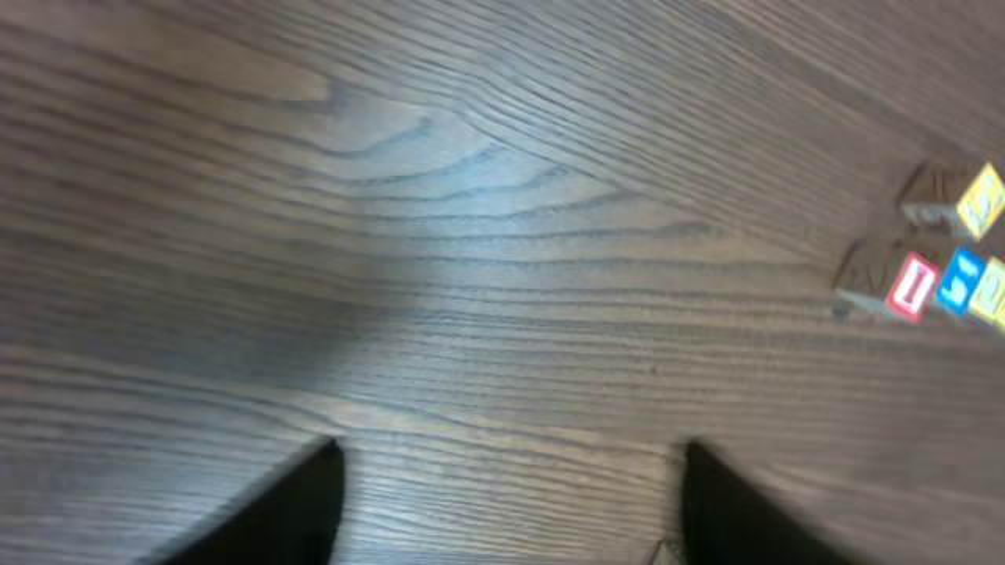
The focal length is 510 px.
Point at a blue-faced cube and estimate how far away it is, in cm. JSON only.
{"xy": [964, 272], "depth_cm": 27.7}
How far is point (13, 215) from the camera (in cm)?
16.7
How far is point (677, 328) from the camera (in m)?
0.262
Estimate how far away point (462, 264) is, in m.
0.219
